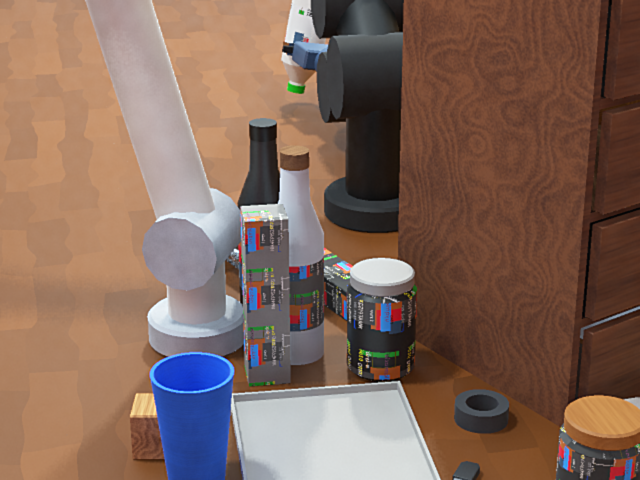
Question: What's the distance to the box at pixel x=266, y=294 from the camera position?
Answer: 1.33 m

Question: At what distance from the camera does the bottle at pixel x=303, y=258 appear?
Answer: 1.37 m

Question: How far away does the cup at pixel x=193, y=414 sit from the point where this was shot?
Answer: 1.15 m

Question: am i right that point x=285, y=245 is further from camera than point x=56, y=22
Answer: Nope

Question: Say the depth of point x=297, y=159.
Answer: 1.34 m

Question: From the camera, how far is point x=329, y=108?
Answer: 1.97 m

Question: How far off is point x=264, y=273 from whoever took this picture?
Answer: 1.32 m

Question: what is distance of point x=553, y=315 to the camera
Answer: 1.27 m

